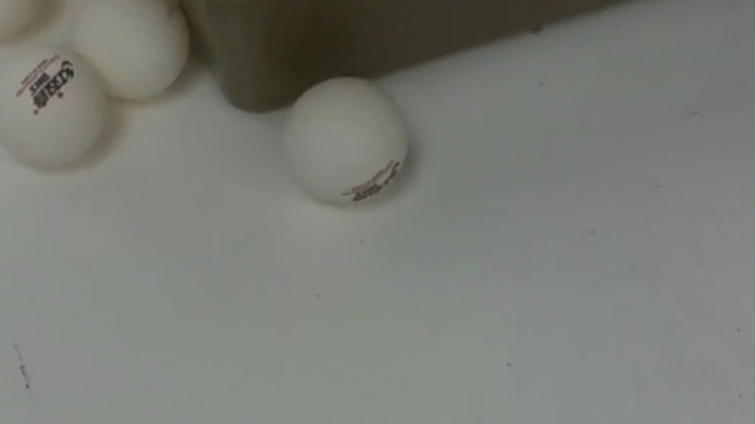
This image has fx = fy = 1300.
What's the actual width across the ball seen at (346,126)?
I'd estimate 3.9 centimeters.
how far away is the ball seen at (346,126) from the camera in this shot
Roughly 40.9 centimeters from the viewpoint.
